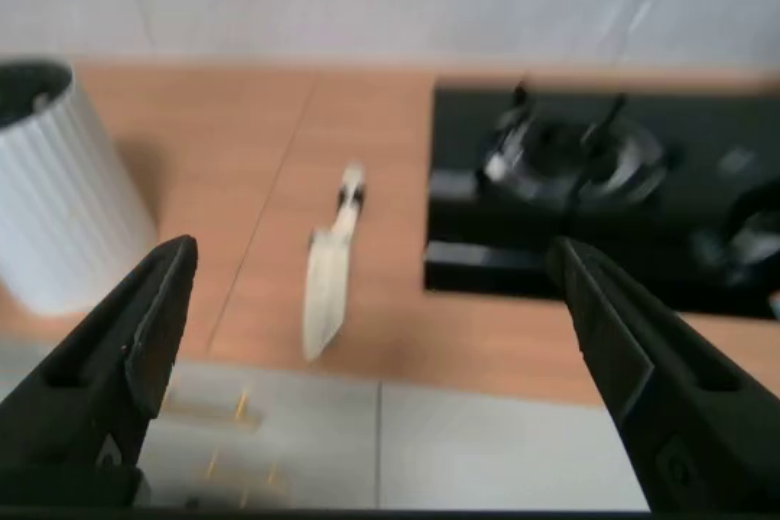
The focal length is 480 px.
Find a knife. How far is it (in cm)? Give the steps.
Location: (331, 240)
Opposite edges: (308, 258), (348, 265)
Apparent size = √((348 - 308)² + (265 - 258)²) = 41 px
True size ≈ 4.3 cm
Depth = focal length · true size / apparent size = 480 · 4.3 / 41 = 50.3 cm
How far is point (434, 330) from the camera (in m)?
0.458
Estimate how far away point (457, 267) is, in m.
0.504
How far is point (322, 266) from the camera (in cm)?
50.1
